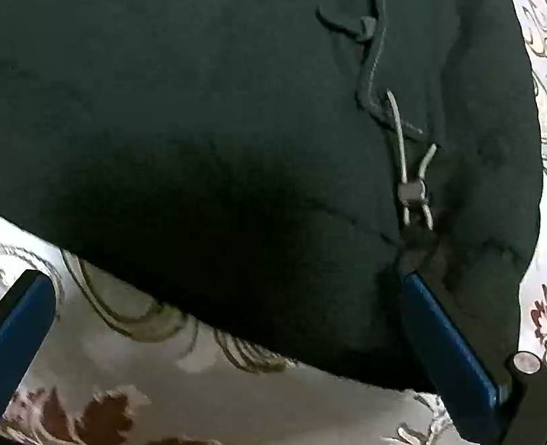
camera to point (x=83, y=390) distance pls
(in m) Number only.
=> 0.160
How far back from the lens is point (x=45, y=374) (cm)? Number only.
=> 16.0
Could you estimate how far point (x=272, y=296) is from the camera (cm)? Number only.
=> 15.9
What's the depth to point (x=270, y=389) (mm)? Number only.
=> 170
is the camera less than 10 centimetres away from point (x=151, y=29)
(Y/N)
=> N
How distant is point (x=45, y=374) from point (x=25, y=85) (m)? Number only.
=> 0.128
